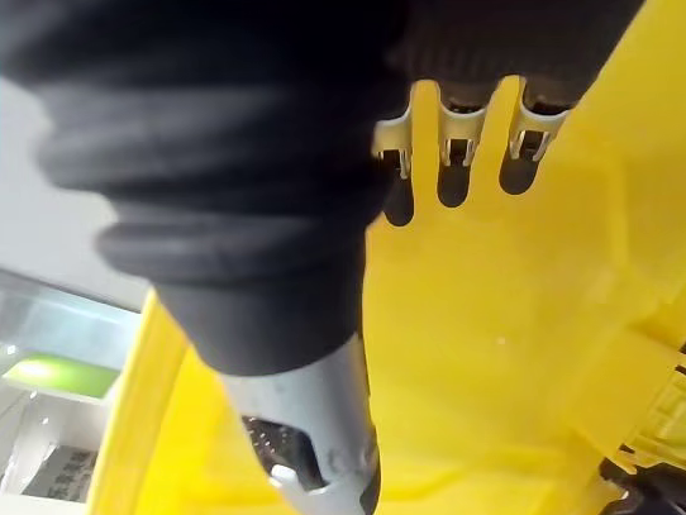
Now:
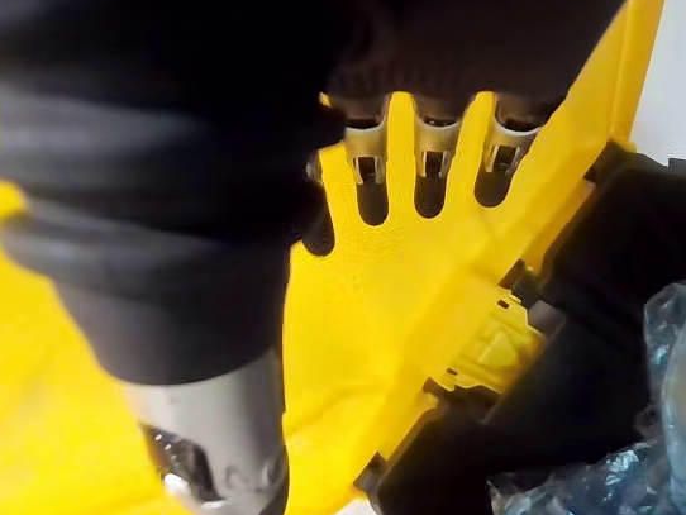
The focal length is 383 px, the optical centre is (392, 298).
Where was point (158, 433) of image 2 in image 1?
on the gripper
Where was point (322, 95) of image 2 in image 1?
on the gripper
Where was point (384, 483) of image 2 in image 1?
out of view
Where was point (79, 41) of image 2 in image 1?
on the gripper
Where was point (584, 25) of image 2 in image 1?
on the gripper
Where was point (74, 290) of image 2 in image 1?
on the gripper
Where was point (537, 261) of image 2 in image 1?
out of view
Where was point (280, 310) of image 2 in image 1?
on the gripper
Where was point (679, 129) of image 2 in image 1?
out of view
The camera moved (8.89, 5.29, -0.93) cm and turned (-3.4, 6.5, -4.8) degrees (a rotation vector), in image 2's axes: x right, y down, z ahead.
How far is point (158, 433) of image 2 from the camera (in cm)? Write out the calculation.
In image 1: it moves with the camera, so can't triangulate
Depth by eye ~ 5.5 cm
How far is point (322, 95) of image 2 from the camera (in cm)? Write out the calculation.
In image 1: it moves with the camera, so can't triangulate
Depth by eye ~ 5.9 cm
